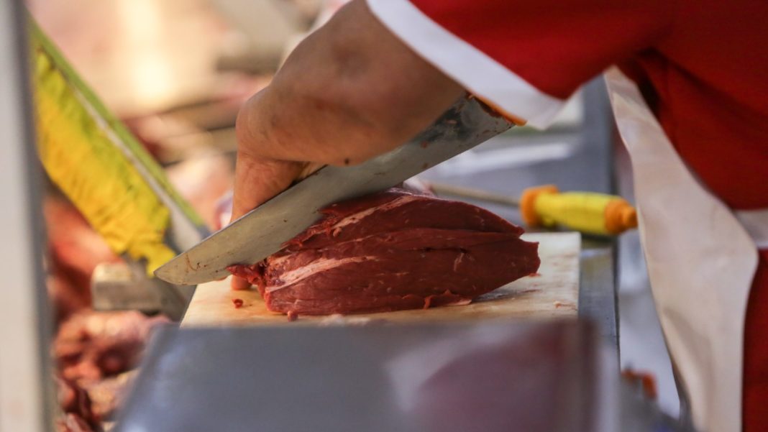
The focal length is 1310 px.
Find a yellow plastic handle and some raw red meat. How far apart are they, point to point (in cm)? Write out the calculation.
Yellow plastic handle: at (577, 211), depth: about 119.8 cm
Raw red meat: at (393, 258), depth: about 96.1 cm
Offset in the image plane: about 17.3 cm
Depth offset = 119.8 - 96.1 = 23.7 cm
Straight-line distance = sqrt(offset in the image plane^2 + depth offset^2) = sqrt(17.3^2 + 23.7^2) = 29.3 cm
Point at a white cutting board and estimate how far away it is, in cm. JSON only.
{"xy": [495, 303], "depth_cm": 98.1}
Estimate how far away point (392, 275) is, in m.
0.961
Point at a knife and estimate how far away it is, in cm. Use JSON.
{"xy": [329, 192], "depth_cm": 93.9}
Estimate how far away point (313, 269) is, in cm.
95.9
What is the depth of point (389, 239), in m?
0.958
